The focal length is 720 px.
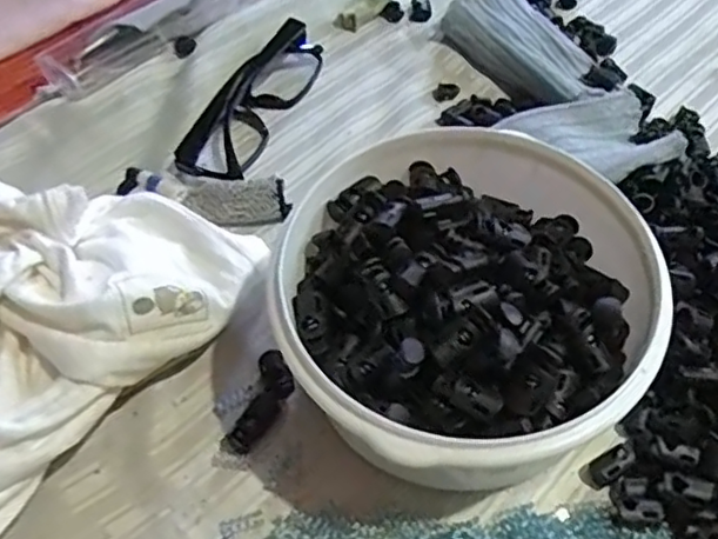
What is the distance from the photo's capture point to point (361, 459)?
1.060 ft

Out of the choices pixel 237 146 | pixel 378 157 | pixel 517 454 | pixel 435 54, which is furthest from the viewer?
pixel 435 54

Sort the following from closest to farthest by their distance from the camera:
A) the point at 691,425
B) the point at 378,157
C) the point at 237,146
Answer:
the point at 691,425 < the point at 378,157 < the point at 237,146

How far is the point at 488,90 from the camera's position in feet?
1.53

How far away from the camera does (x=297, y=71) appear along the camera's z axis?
1.592 ft

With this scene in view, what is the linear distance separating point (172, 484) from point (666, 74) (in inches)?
15.70

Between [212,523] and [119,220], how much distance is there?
16.2cm

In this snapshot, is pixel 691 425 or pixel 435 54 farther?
pixel 435 54

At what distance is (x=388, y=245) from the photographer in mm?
306

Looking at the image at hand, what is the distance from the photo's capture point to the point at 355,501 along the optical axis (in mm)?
312

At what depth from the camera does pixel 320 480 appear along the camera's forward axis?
12.58 inches

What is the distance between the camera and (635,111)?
41.8 centimetres

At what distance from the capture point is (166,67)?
482 millimetres

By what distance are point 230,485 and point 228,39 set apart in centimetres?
30.1

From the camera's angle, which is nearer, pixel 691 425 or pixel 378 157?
pixel 691 425

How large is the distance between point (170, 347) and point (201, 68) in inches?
8.57

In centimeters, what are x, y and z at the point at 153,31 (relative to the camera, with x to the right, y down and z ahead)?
(-13.4, -15.7, 48.6)

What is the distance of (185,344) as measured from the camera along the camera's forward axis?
1.104 ft

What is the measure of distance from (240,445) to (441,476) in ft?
0.30

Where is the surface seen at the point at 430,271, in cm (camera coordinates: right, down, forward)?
(3.0, 0.1, 29.4)

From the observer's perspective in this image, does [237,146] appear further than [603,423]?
Yes

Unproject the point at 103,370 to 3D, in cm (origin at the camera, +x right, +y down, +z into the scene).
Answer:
(-10.8, 4.3, 31.8)

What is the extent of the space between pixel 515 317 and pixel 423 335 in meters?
0.04
